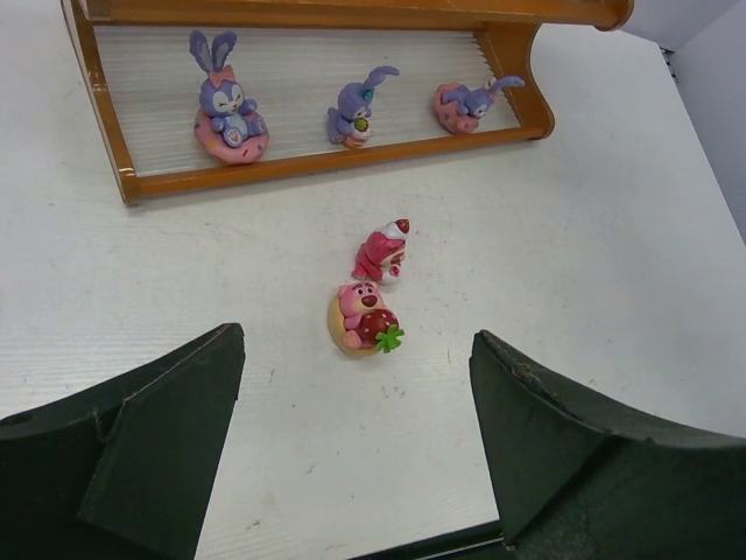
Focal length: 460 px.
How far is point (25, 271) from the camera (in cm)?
31.3
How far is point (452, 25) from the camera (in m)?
0.58
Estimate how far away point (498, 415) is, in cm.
11.6
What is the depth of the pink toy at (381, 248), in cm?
39.6
